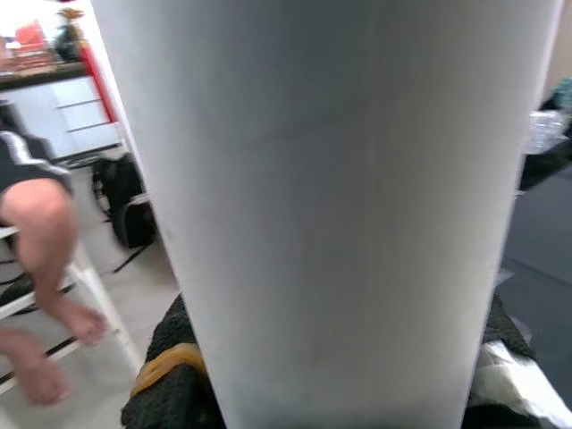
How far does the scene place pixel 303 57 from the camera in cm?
3.3

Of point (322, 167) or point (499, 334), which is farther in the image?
point (499, 334)

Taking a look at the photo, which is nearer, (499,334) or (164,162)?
(164,162)

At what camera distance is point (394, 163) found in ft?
0.118

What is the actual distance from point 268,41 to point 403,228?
0.081ft

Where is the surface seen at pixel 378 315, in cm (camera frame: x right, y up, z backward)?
(1.3, -1.5, -5.1)

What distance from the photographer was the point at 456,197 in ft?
0.141

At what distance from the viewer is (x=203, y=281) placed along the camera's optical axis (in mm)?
54

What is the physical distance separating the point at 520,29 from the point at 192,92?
3.8cm

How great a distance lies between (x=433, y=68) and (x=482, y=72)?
10 millimetres

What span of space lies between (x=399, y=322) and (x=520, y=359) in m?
0.028

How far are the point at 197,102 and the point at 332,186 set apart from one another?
1.6 centimetres

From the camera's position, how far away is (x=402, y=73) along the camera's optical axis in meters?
0.033

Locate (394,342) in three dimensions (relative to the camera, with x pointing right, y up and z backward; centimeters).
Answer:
(1.6, -2.0, -5.4)

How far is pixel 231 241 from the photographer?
0.150 ft

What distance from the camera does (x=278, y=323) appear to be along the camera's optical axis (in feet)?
0.174

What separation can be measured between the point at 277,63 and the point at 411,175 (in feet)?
0.058

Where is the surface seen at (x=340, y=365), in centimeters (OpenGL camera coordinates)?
(0.8, -2.4, -5.6)

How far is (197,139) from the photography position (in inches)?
1.51

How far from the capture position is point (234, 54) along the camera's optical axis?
3.5 cm
